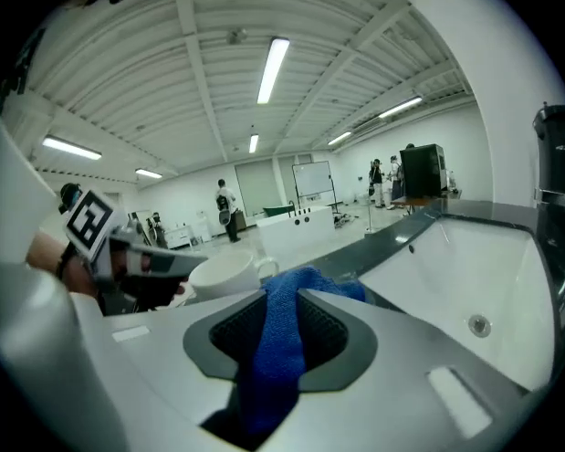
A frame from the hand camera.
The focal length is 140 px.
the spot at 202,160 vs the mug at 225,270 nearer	mug at 225,270
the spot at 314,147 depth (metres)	4.94
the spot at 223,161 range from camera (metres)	4.54
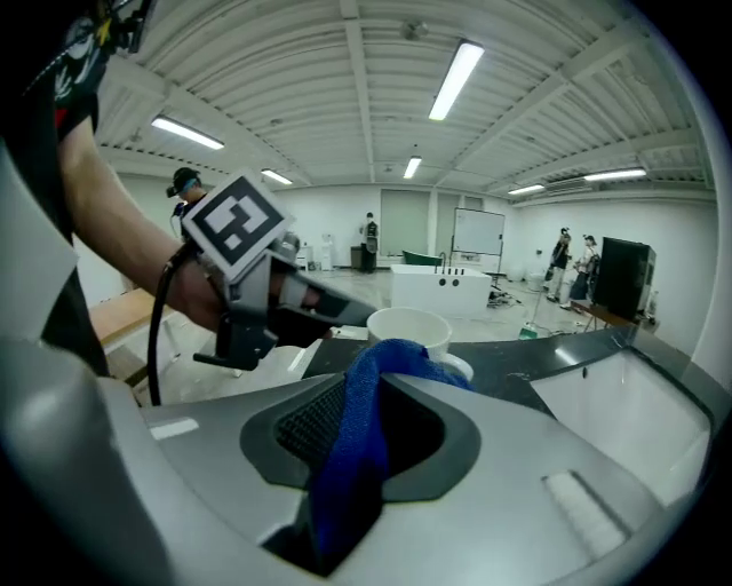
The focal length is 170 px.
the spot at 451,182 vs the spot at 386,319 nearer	spot at 386,319
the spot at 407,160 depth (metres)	3.36
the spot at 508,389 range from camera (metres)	0.16
